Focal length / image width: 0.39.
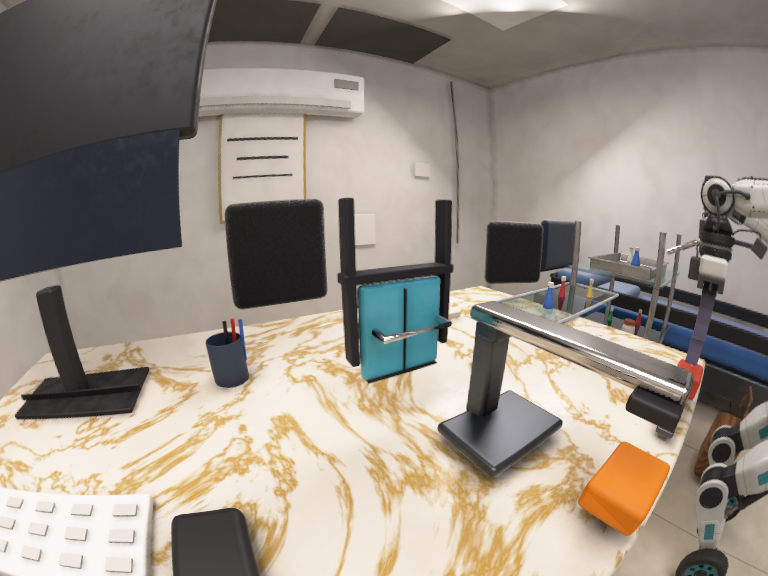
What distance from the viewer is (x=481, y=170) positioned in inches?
136.69

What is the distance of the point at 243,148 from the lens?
215.6cm

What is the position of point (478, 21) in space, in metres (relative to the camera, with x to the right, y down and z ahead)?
(0.798, -2.251, 1.766)

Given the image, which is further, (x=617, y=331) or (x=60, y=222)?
(x=617, y=331)

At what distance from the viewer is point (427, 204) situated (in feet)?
10.517

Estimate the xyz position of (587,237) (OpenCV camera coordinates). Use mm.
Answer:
(2068, -513, 2568)

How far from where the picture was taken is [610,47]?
1588 mm

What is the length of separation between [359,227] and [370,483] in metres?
2.684

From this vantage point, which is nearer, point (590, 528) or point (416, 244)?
point (590, 528)

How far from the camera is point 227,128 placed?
2.044 metres

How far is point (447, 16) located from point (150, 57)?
98.71 inches

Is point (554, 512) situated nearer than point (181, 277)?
Yes

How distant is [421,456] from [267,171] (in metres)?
2.511

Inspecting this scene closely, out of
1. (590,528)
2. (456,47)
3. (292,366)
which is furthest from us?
(456,47)

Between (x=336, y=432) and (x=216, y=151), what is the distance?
8.421ft

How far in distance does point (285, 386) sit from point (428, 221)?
9.693 ft

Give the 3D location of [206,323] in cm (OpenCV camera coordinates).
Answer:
(-159.5, 31.9, 238.7)

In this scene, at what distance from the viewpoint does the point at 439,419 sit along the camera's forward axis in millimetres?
441

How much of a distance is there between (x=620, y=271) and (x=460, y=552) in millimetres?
1335

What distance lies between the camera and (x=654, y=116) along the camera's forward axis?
1606 millimetres

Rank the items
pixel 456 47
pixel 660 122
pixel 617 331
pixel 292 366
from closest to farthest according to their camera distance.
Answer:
pixel 292 366 < pixel 617 331 < pixel 660 122 < pixel 456 47

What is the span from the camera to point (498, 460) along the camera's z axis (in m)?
0.310

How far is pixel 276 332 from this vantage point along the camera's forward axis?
791mm
